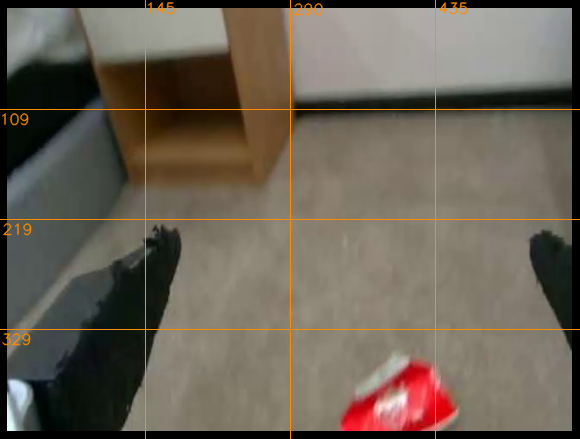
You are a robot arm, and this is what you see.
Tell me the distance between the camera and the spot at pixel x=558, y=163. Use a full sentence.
The image puts the spot at pixel x=558, y=163 at a depth of 36.0 inches.
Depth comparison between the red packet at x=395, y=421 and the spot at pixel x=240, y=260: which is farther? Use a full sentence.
Of the red packet at x=395, y=421 and the spot at pixel x=240, y=260, the one farther from the camera is the spot at pixel x=240, y=260.
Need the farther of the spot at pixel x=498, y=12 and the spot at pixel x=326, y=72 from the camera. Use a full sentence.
Out of the spot at pixel x=498, y=12 and the spot at pixel x=326, y=72, the one further from the camera is the spot at pixel x=326, y=72.
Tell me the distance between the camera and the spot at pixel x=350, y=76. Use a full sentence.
The camera is separated from the spot at pixel x=350, y=76 by 47.7 inches.
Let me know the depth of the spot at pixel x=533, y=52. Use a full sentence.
The scene depth at the spot at pixel x=533, y=52 is 40.7 inches.
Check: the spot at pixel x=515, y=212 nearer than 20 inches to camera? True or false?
false
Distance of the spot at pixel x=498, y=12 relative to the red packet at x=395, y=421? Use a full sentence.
The real-world distance between the red packet at x=395, y=421 and the spot at pixel x=498, y=12 is approximately 33.6 inches.
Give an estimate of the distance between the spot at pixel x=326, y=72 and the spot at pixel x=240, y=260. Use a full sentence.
From the spot at pixel x=326, y=72 to the spot at pixel x=240, y=260 it is 21.8 inches.
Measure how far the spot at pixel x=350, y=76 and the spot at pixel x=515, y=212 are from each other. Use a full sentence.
The Euclidean distance from the spot at pixel x=350, y=76 to the spot at pixel x=515, y=212 measures 22.2 inches.
